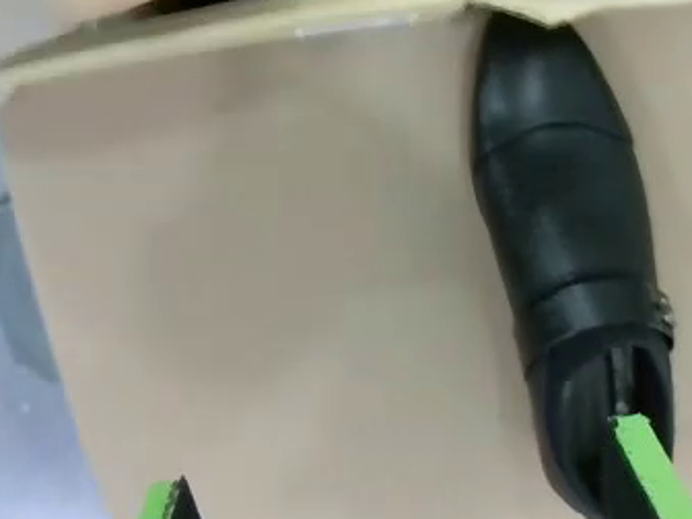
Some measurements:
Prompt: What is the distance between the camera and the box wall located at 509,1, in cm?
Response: It's roughly 25.3 cm from the lens.

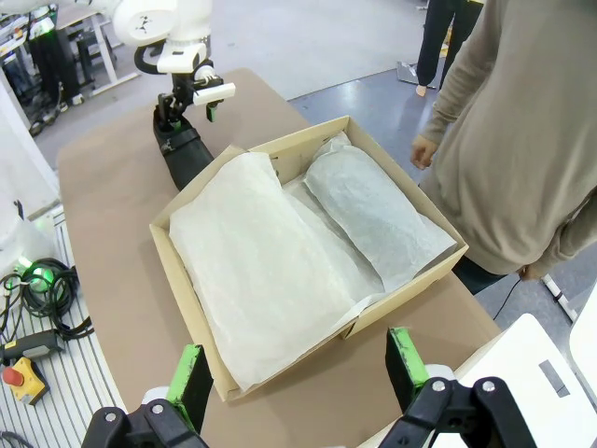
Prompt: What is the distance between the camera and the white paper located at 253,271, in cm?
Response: It's roughly 48.8 cm from the lens.

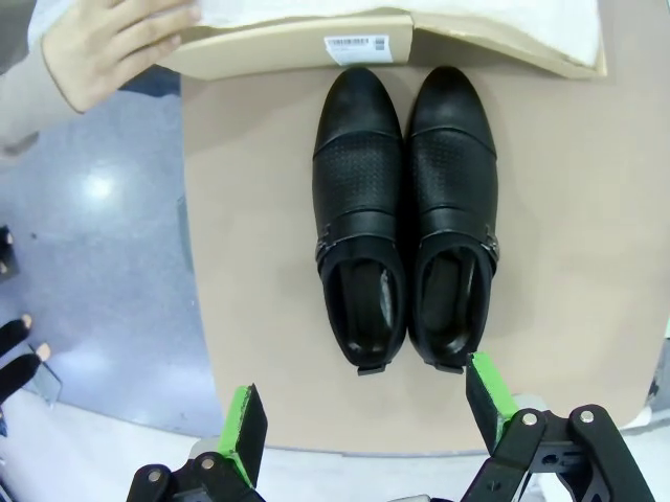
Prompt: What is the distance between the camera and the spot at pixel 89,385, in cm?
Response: It's roughly 176.0 cm from the lens.

